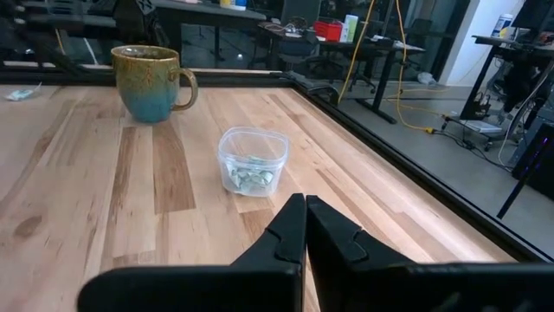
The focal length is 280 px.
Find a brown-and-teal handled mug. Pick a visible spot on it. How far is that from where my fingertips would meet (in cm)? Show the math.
Where the fingertips would meet: pixel (308, 205), depth ≈ 10.9 cm
Brown-and-teal handled mug: pixel (147, 68), depth ≈ 41.7 cm
Ahead = object depth − fingertip depth = 41.7 − 10.9 = 30.8 cm
Right of the fingertips ≈ -21.3 cm
Down from the fingertips ≈ -15.3 cm
Straight-line distance = √(ahead² + right² + down²) = √(30.8² + (-21.3)² + (-15.3)²) = 40.5 cm
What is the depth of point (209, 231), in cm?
29.0
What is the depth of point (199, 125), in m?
0.51
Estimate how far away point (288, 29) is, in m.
2.66
